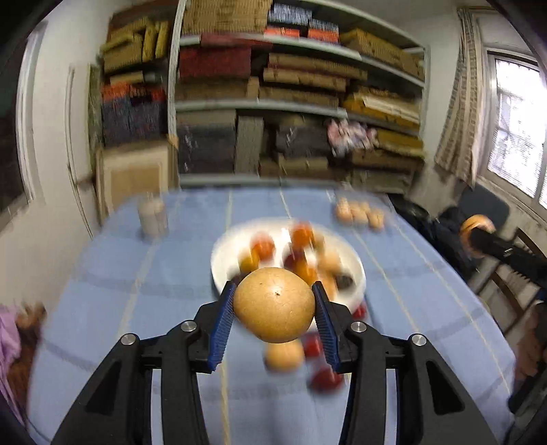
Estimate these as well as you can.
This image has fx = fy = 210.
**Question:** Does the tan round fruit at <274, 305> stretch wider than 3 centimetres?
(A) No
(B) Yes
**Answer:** B

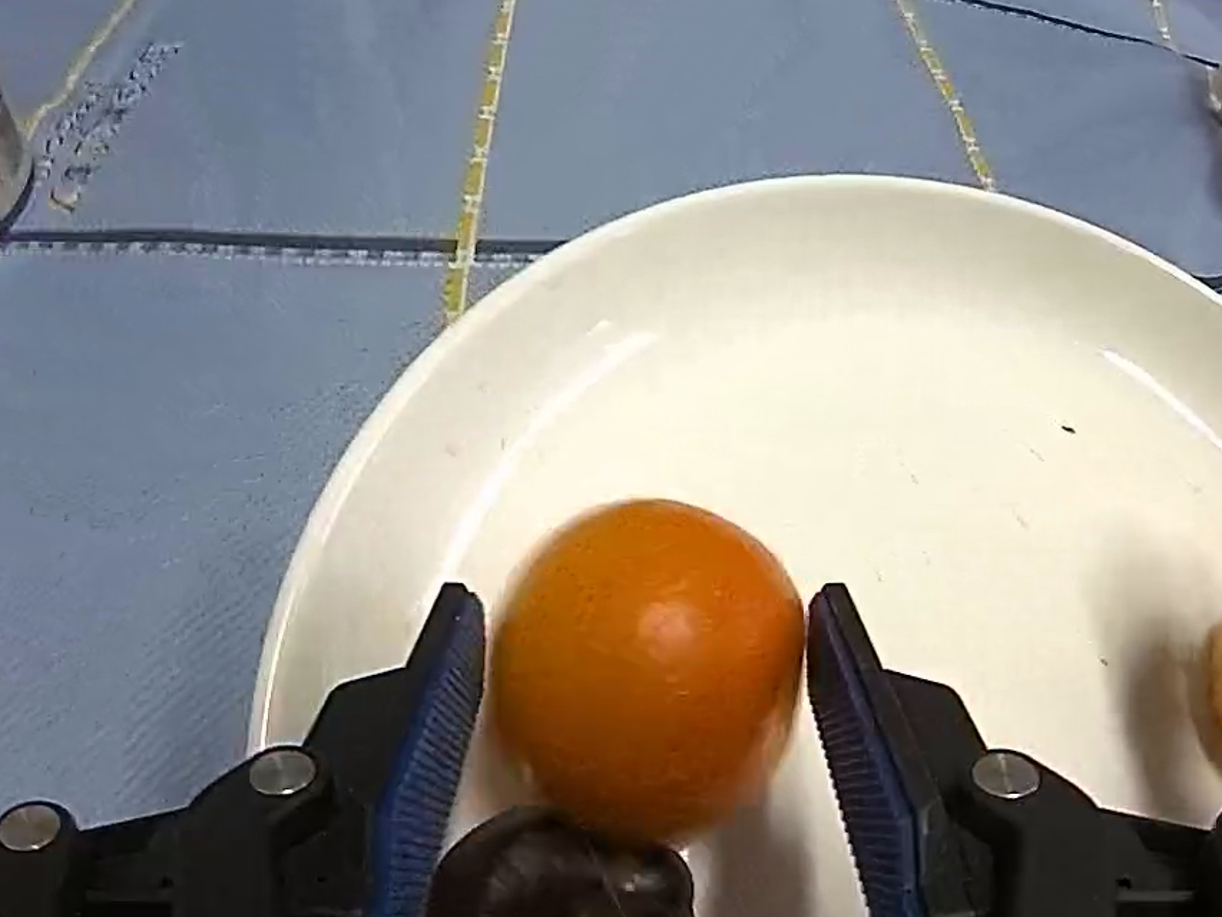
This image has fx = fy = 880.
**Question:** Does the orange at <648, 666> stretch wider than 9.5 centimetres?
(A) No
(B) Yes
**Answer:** A

